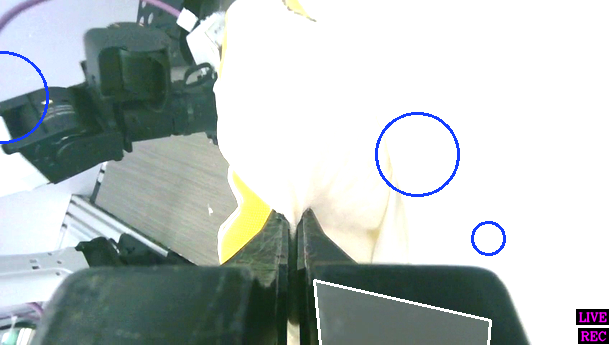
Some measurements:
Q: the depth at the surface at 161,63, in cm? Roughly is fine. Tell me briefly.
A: Close to 29 centimetres.
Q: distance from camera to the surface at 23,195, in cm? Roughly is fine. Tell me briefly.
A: Estimated at 65 centimetres.
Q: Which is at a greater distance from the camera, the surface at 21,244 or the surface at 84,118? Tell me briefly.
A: The more distant is the surface at 21,244.
